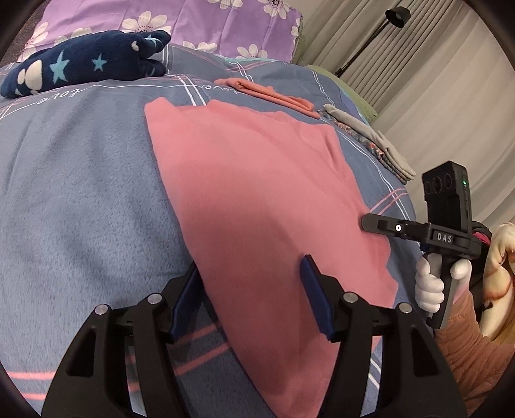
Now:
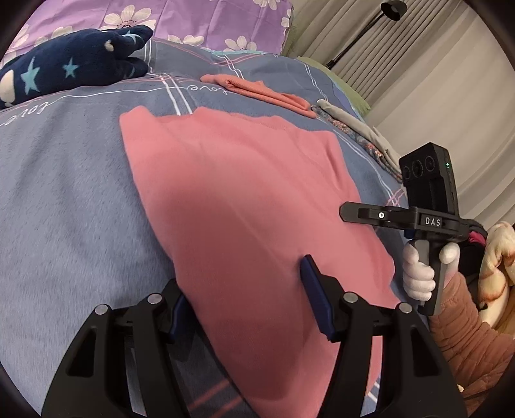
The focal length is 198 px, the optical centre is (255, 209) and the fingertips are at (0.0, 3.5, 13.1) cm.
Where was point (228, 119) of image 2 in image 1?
[237, 110]
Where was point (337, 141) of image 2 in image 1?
[335, 135]
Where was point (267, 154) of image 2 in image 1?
[269, 137]
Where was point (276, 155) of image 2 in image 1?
[276, 138]
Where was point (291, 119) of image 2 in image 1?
[294, 115]
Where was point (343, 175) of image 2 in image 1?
[340, 161]
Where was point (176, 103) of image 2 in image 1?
[192, 97]
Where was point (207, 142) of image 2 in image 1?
[219, 125]
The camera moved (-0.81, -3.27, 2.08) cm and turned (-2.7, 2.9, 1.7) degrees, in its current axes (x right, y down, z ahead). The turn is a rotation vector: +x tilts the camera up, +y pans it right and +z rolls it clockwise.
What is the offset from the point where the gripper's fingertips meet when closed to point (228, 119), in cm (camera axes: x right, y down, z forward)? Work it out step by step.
Same point in image 1: (237, 110)
Lens distortion: too large to triangulate
Estimated depth: about 17.4 cm
Right of the camera: about -2.6 cm
Down from the camera: about -8.5 cm
From the fingertips = (right, down, depth) - fingertips = (-2.6, -8.5, 17.4) - (0.0, 3.5, 13.1) = (-2.6, -12.0, 4.3) cm
Would the fingertips close on that exact spot? no
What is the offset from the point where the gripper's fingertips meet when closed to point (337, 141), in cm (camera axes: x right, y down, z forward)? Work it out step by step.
Same point in image 1: (335, 135)
Lens distortion: too large to triangulate
Estimated depth: about 22.2 cm
Right of the camera: about 10.2 cm
Down from the camera: about -8.4 cm
From the fingertips = (right, down, depth) - fingertips = (10.2, -8.4, 22.2) - (0.0, 3.5, 13.1) = (10.2, -11.9, 9.1) cm
Would the fingertips close on that exact spot? no
